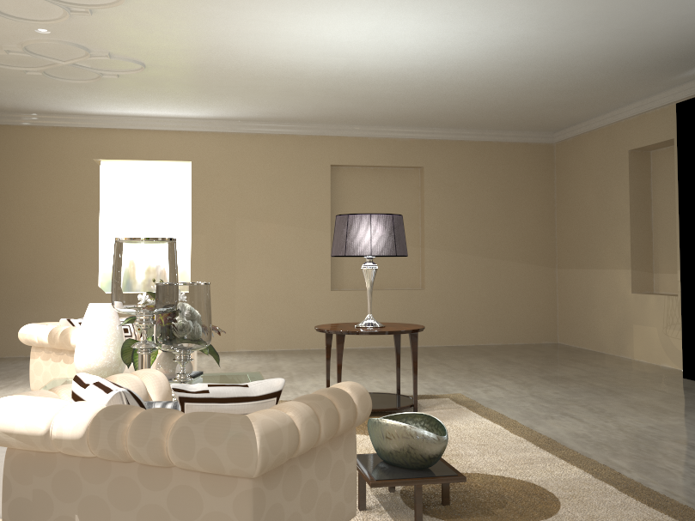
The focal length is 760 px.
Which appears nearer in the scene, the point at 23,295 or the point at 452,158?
the point at 23,295

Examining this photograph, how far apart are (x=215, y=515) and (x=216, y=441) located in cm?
19

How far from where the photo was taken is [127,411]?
183 centimetres

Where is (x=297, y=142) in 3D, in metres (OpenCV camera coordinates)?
(-0.52, -1.25, 7.96)

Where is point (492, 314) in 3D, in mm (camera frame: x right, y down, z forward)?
(1593, 591, 8368)

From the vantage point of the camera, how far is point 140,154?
766 cm

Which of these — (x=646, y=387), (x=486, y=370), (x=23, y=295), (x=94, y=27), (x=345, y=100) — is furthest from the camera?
(x=23, y=295)

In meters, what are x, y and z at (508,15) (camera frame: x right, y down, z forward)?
(0.96, -1.46, 4.46)

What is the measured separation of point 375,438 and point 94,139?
227 inches

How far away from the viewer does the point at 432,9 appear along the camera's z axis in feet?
14.3

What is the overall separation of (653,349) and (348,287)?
3109mm

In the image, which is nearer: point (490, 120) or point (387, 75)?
point (387, 75)

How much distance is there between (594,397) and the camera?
507 centimetres

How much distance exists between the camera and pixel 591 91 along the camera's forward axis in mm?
6453

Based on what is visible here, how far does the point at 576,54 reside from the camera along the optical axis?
17.4ft

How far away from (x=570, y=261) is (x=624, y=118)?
1780 millimetres

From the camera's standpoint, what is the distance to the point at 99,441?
181 centimetres

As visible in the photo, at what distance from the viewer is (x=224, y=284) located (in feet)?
25.6

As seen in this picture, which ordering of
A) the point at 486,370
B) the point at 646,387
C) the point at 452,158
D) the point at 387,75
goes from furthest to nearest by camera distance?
the point at 452,158 > the point at 486,370 > the point at 387,75 > the point at 646,387

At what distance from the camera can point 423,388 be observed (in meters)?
5.48

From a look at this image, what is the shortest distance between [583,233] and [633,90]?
74.7 inches

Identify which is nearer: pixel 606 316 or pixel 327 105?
pixel 327 105

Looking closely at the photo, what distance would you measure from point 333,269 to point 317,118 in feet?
5.33
